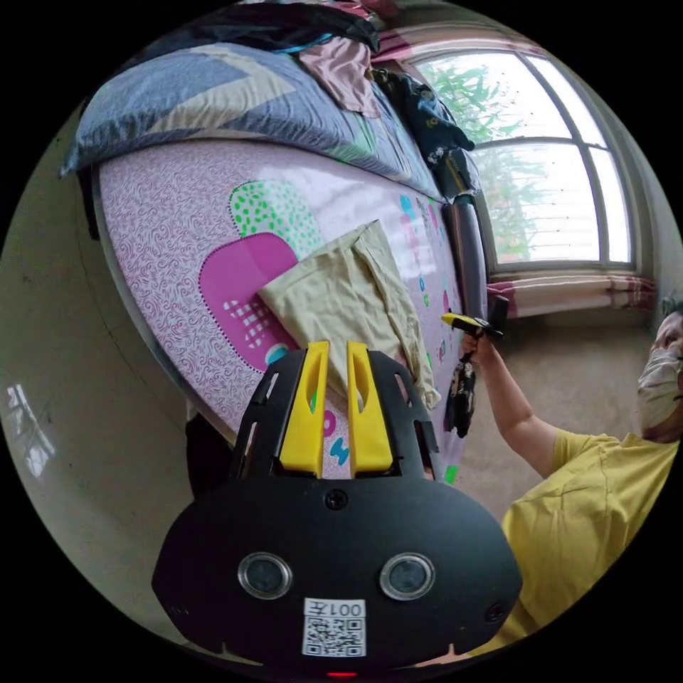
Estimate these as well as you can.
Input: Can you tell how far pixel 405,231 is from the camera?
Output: 584 millimeters.
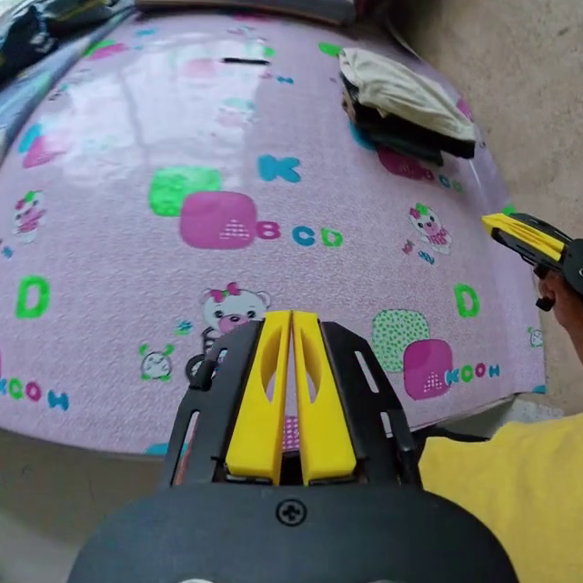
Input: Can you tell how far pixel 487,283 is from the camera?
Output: 598 millimeters.
